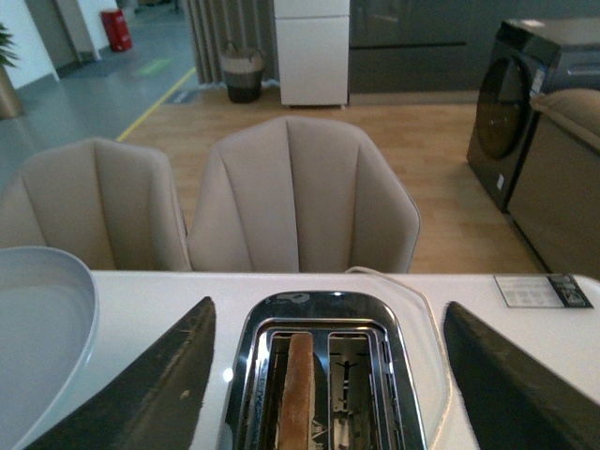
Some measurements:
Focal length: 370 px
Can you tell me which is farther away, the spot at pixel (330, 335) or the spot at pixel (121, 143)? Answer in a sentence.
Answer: The more distant is the spot at pixel (121, 143).
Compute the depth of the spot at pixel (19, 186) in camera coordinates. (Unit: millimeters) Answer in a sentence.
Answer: The spot at pixel (19, 186) sits about 785mm away.
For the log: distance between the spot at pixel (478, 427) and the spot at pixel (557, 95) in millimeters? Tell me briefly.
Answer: roughly 1896mm
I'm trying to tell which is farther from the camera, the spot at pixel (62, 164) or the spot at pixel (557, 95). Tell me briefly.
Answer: Probably the spot at pixel (557, 95).
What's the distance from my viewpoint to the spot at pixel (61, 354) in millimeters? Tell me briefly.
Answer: Looks like 246mm.
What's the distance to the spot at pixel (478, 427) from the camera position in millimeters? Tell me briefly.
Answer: About 84mm.
